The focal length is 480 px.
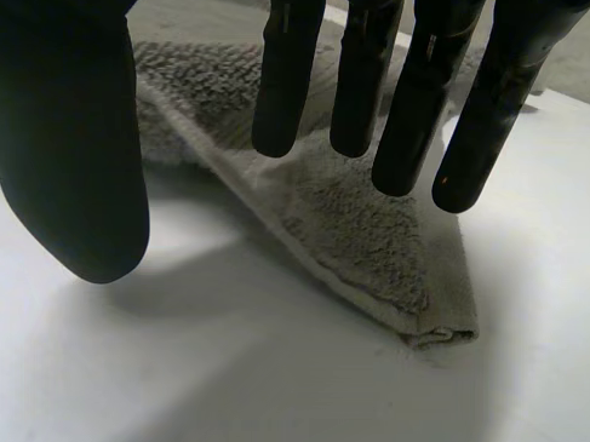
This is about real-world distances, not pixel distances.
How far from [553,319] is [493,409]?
75 millimetres

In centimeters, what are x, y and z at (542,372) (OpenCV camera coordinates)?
(11.8, 7.3, 22.5)

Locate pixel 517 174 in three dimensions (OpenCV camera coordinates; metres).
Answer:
(0.167, -0.034, 0.359)

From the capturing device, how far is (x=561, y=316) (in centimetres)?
25.5

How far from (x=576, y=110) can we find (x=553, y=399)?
0.380 metres

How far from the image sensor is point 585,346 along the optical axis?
0.792 ft

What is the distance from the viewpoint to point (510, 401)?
0.211 metres

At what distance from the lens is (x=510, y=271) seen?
275 mm

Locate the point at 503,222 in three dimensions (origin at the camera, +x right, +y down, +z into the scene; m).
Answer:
(0.135, 0.001, 0.309)

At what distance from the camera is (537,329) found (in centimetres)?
24.6

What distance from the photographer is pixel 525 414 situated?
0.207 m

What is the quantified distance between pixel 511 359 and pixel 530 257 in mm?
84

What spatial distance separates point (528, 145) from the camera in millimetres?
403

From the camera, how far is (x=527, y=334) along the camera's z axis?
24.2 cm

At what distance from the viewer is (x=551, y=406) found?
0.213 metres
